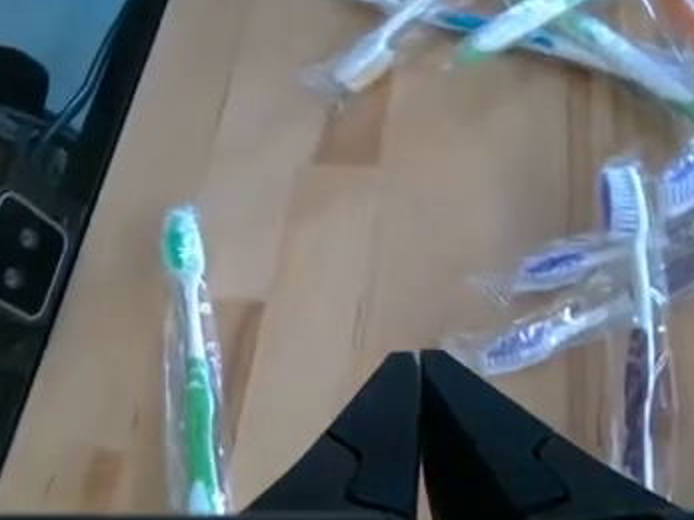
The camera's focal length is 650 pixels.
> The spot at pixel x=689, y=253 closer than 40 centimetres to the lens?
yes
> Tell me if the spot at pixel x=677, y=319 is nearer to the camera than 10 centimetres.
no
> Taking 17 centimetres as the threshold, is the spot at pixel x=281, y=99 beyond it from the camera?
yes
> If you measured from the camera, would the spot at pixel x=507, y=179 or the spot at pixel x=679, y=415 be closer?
The spot at pixel x=679, y=415 is closest.
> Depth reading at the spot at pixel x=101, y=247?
About 29.8 centimetres.
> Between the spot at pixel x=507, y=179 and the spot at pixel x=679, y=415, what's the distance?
approx 11.6 centimetres
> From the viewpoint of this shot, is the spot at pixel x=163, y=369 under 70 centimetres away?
yes
